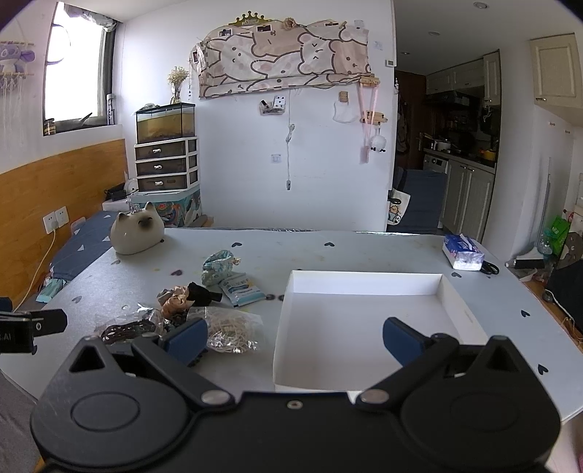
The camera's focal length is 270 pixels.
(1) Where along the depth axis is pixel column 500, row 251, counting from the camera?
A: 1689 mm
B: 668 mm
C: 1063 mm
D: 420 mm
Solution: A: 1689 mm
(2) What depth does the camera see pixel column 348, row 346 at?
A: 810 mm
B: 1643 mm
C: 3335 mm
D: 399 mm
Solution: D: 399 mm
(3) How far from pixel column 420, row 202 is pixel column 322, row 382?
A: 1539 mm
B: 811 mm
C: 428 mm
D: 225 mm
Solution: A: 1539 mm
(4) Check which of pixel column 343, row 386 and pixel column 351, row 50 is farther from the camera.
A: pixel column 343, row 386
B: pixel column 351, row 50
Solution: B: pixel column 351, row 50
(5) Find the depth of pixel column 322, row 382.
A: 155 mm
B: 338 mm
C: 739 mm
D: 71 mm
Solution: B: 338 mm
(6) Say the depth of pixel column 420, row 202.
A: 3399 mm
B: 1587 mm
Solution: B: 1587 mm
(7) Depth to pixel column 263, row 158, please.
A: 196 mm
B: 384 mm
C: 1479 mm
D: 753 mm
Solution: C: 1479 mm
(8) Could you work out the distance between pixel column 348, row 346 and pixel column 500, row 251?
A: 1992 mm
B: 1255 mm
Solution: A: 1992 mm
